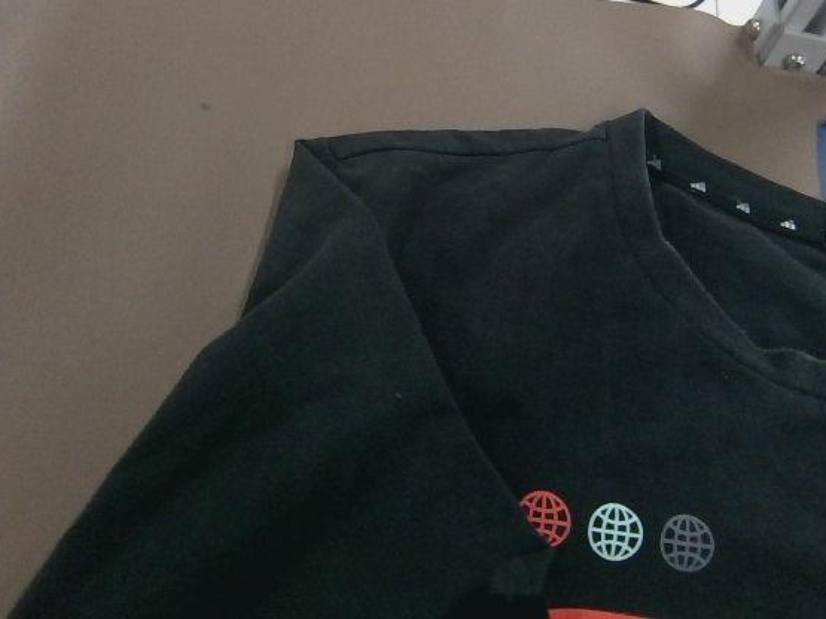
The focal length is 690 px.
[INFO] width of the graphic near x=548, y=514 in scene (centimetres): 1.2
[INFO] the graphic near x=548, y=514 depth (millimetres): 225
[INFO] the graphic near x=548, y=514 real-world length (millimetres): 18
